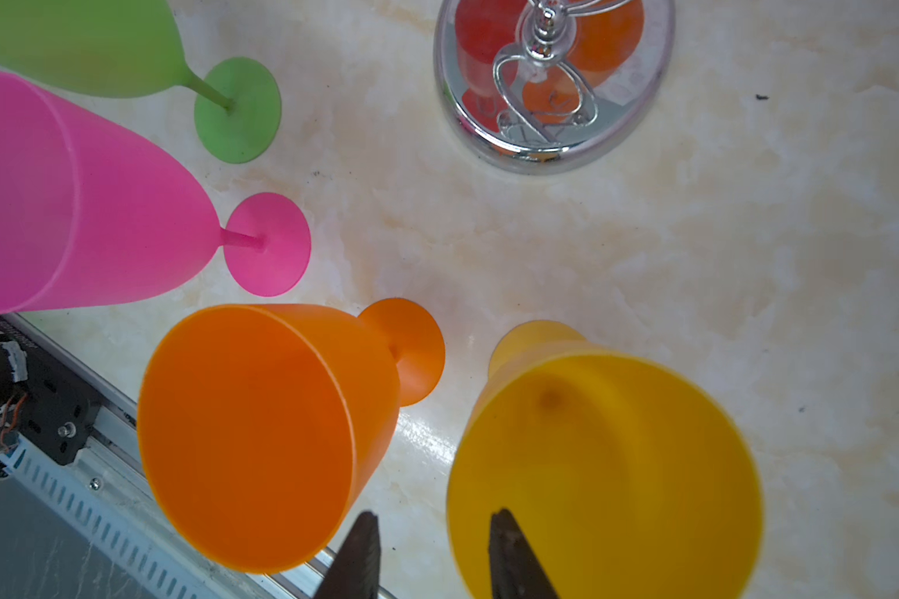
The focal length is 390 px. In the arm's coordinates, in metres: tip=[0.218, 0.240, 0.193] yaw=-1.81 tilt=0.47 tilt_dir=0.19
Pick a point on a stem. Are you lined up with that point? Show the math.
Stem: at (196, 83)
Where the gripper would land: (441, 492)
Offset right in the picture ~ -0.182 m
Offset up in the picture ~ 0.186 m
Picture right, in the arm's axes = (cos(yaw), sin(yaw)) = (cos(-1.81), sin(-1.81)) = (-0.237, -0.972)
Picture up, in the arm's axes = (-sin(yaw), cos(yaw)) = (0.972, -0.237)
Move = offset right * picture right + offset up * picture up = -0.182 * (-0.237, -0.972) + 0.186 * (0.972, -0.237) = (0.224, 0.133) m
Target = tip + move = (0.218, 0.240) + (0.224, 0.133) = (0.442, 0.373) m
Distance to move = sqrt(0.224**2 + 0.133**2) = 0.261 m
Lined up (within 0.02 m)? 0.261 >= 0.02, so no
